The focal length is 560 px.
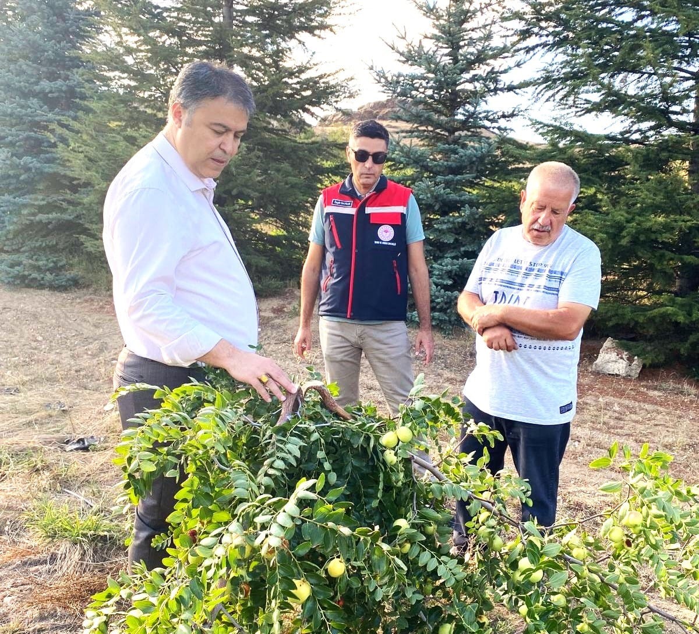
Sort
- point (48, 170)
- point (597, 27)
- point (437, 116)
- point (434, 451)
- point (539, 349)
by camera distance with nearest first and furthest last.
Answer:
point (434, 451)
point (539, 349)
point (597, 27)
point (437, 116)
point (48, 170)

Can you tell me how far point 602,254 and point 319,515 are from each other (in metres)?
6.92

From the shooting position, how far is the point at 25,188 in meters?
11.9

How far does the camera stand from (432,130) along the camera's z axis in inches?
352

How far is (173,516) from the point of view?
128 cm

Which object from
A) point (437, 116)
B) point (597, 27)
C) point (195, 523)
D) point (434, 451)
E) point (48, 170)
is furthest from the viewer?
point (48, 170)

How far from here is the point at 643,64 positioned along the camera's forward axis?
668 cm

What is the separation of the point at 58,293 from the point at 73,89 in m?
4.78

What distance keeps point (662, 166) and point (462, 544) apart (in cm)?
637

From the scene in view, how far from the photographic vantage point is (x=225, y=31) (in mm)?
9453

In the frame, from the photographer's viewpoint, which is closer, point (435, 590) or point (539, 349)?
point (435, 590)

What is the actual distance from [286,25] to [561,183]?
29.3ft

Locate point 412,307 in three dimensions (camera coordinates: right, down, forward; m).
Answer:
(1.01, -0.16, 8.91)

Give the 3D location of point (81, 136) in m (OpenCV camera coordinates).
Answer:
(-5.16, -3.47, 10.72)

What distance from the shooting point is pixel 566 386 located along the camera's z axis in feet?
8.45

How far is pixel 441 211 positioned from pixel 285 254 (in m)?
3.15

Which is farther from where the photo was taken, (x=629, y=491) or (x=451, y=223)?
(x=451, y=223)

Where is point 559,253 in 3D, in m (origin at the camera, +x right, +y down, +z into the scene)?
(0.98, -0.30, 2.61)

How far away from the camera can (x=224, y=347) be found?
169cm

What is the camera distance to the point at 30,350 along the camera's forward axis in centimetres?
745

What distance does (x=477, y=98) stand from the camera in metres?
8.31

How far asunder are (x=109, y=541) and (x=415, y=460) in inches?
89.3

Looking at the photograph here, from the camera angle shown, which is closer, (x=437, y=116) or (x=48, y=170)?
(x=437, y=116)
